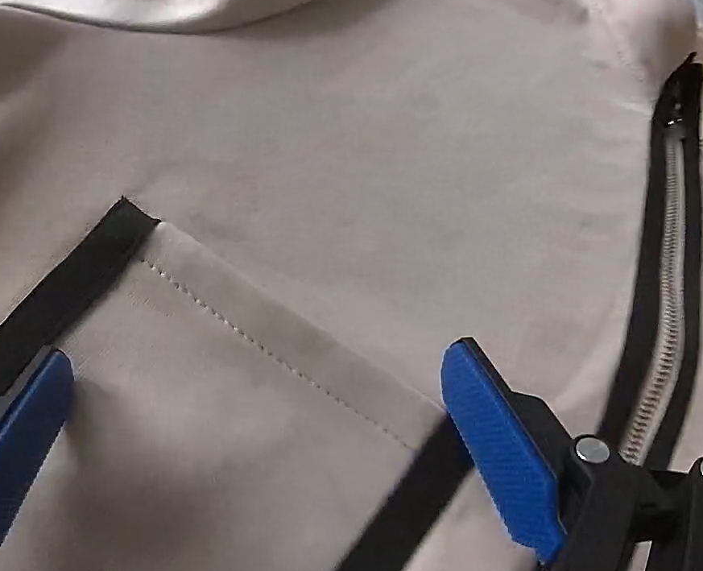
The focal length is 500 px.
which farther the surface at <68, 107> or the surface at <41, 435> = surface at <68, 107>
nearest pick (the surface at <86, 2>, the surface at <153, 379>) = surface at <153, 379>
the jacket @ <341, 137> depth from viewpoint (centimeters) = 15.7
